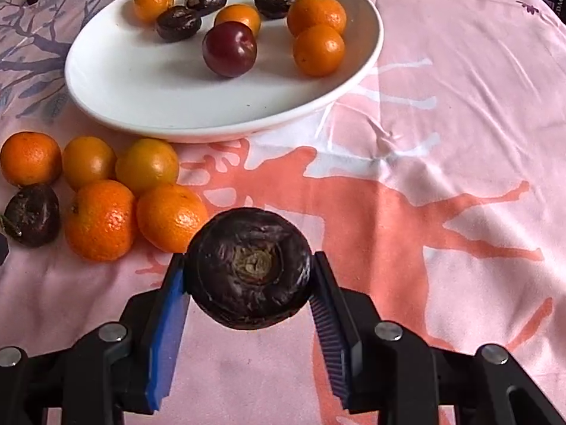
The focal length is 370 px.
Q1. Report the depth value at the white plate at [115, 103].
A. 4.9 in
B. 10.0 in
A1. B

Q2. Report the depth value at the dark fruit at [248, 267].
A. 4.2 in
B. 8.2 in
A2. A

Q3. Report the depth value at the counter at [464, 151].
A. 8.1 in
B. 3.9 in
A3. A

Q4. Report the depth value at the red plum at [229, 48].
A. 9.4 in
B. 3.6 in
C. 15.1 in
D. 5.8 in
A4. A

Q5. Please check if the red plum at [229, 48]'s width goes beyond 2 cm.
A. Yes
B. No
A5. A

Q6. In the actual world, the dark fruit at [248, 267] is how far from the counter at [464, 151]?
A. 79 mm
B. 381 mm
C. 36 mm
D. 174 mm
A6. D

